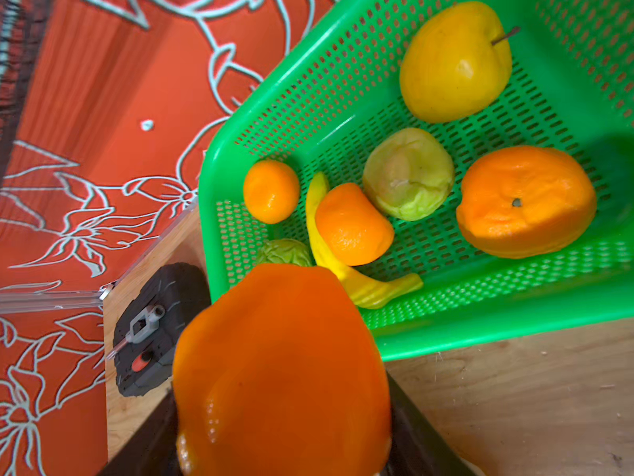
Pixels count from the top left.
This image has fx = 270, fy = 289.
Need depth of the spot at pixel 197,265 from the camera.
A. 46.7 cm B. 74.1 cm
A.
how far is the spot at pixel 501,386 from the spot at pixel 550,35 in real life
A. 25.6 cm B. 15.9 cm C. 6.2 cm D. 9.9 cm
A.
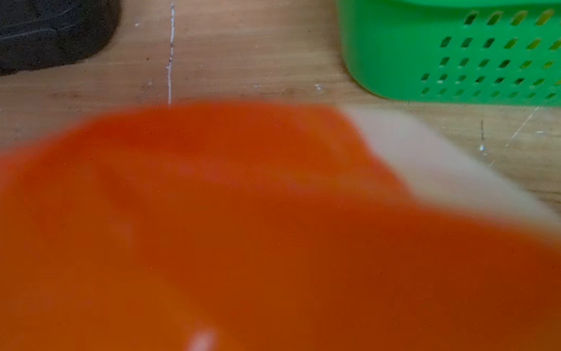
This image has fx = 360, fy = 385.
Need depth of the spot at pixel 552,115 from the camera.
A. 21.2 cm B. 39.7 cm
A.
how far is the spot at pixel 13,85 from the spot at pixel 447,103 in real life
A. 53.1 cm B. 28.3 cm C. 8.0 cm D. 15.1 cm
B.
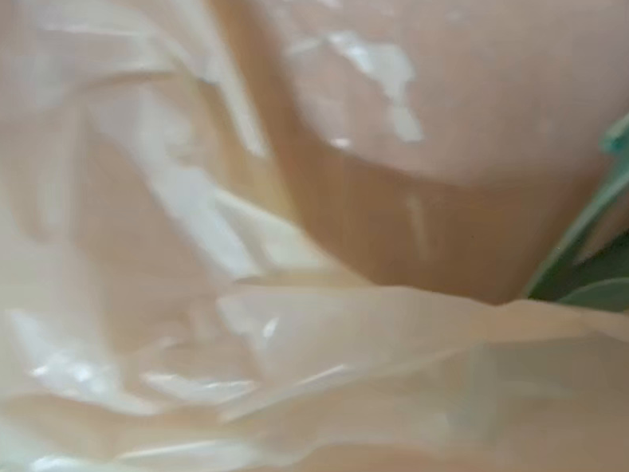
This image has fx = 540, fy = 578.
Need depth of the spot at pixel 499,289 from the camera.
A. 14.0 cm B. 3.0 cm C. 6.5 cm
A.
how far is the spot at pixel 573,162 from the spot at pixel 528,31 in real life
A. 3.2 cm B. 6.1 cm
A.
